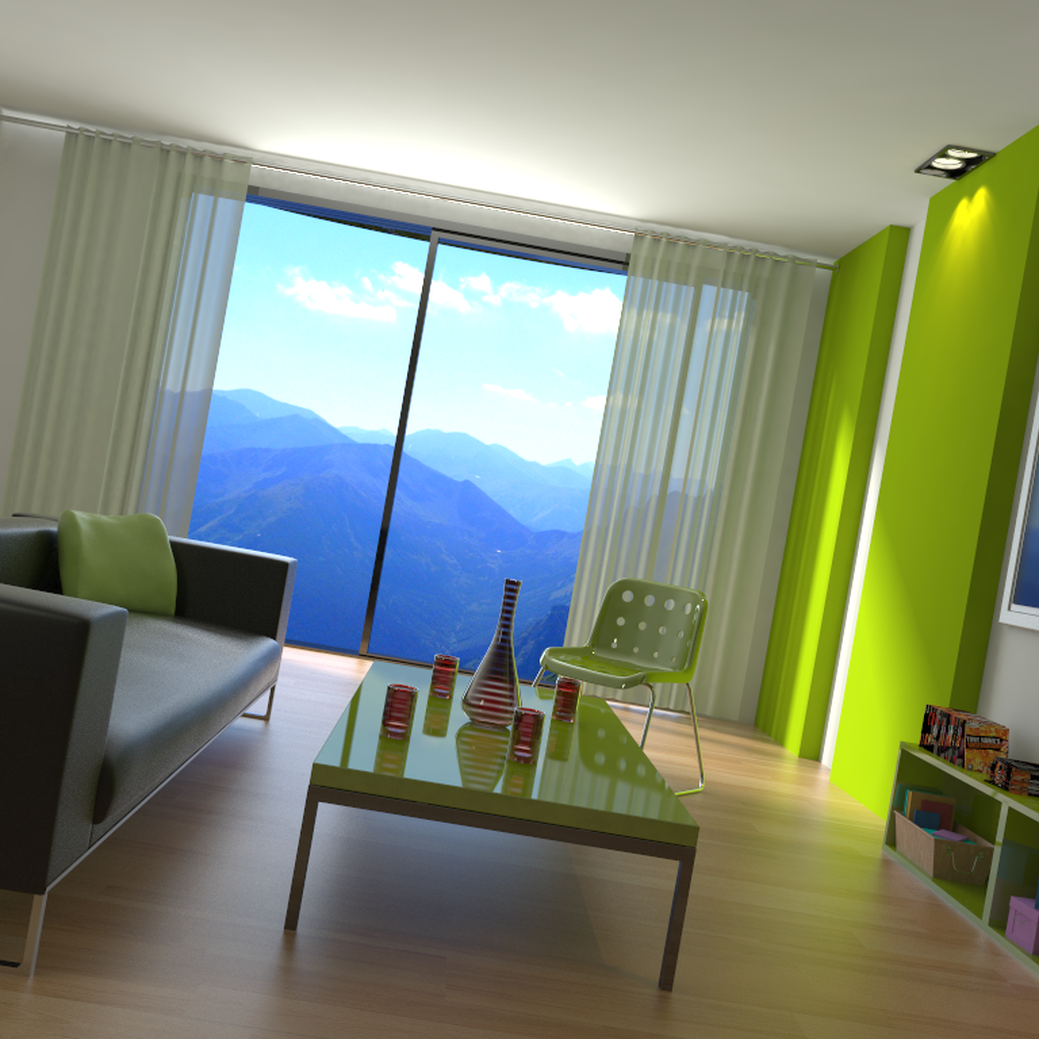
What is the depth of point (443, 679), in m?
3.570
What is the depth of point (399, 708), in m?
2.839
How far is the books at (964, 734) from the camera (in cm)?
391.1
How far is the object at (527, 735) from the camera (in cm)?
284.9
